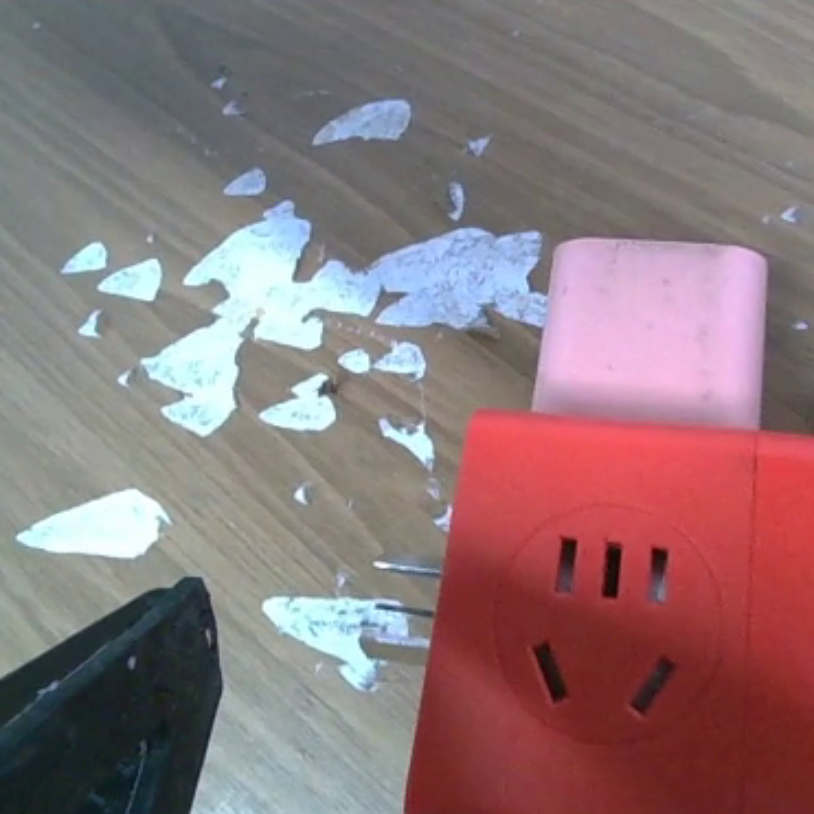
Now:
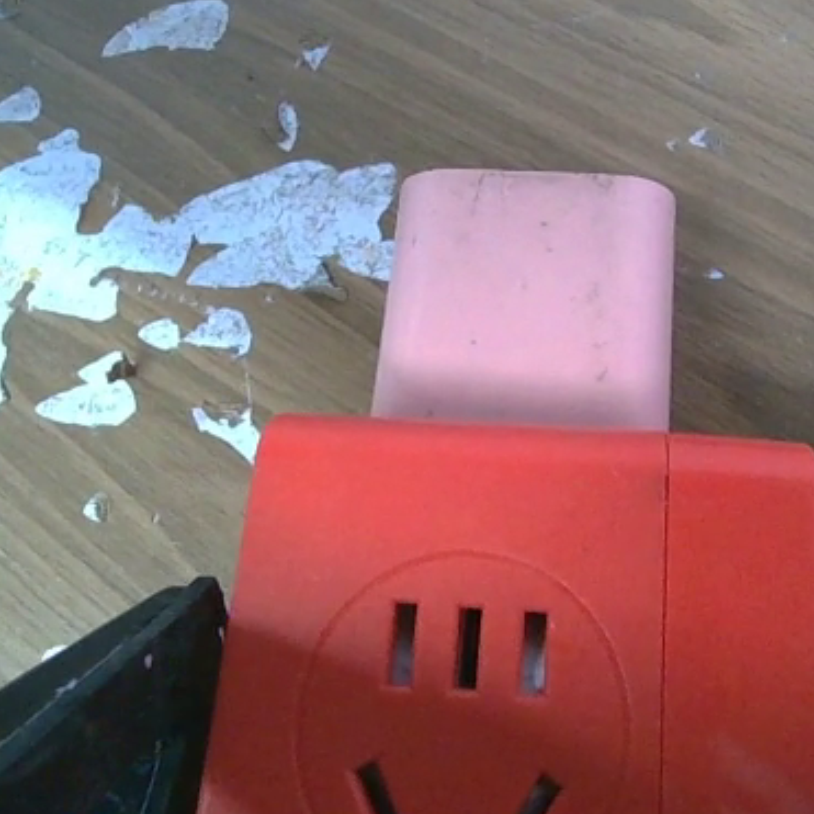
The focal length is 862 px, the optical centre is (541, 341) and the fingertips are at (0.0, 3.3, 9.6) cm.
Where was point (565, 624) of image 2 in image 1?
[681, 557]
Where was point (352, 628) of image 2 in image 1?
[532, 552]
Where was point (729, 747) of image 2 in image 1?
[796, 647]
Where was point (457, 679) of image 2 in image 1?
[604, 590]
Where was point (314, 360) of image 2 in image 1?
[474, 385]
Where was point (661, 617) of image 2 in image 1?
[749, 556]
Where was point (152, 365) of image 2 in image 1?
[348, 385]
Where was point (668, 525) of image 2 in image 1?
[755, 494]
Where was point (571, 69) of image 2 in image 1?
[685, 157]
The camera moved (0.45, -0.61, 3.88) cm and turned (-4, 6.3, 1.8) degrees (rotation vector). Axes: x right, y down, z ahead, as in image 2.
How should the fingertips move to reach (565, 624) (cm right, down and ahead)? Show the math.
Same point in image 1: (681, 557)
Lens distortion: small
Without the rotation = (681, 557) rotated by (4, -6.3, -1.8) degrees = (589, 489)
Parallax in y = 489 - 624 = -135 px
Pixels from centre = 489 - 341 = 148 px
Depth = (focal length × move down - pixels from centre × move ahead) / parallax = (862 × (-0.61) - 148 × 3.88) / (-135) = (-525.82 - 574.24) / (-135) = -1100.06 / (-135) = 8.1 cm
Right of the camera = (x - centre x) × depth / focal length = (565 - 541) × 8.1 / 862 = 0.2 cm
Down from the camera = (y - centre y) × depth / focal length = (624 - 341) × 8.1 / 862 = 2.7 cm
From the fingertips = (right, down, depth) - fingertips = (0.2, 2.7, 8.1) - (0.0, 3.3, 9.6) = (0.2, -0.6, -1.5) cm
Between the fingers? maybe
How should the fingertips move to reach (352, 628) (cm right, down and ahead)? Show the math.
Same point in image 1: (532, 552)
Lens distortion: small
Without the rotation = (532, 552) rotated by (4, -6.3, -1.8) degrees = (443, 492)
Parallax in y = 492 - 628 = -136 px
Pixels from centre = 492 - 341 = 151 px
Depth = (focal length × move down - pixels from centre × move ahead) / parallax = (862 × (-0.61) - 151 × 3.88) / (-136) = (-525.82 - 585.88) / (-136) = -1111.7 / (-136) = 8.2 cm
Right of the camera = (x - centre x) × depth / focal length = (352 - 541) × 8.2 / 862 = -1.8 cm
Down from the camera = (y - centre y) × depth / focal length = (628 - 341) × 8.2 / 862 = 2.7 cm
From the fingertips = (right, down, depth) - fingertips = (-1.8, 2.7, 8.2) - (0.0, 3.3, 9.6) = (-1.8, -0.6, -1.4) cm
Between the fingers? maybe
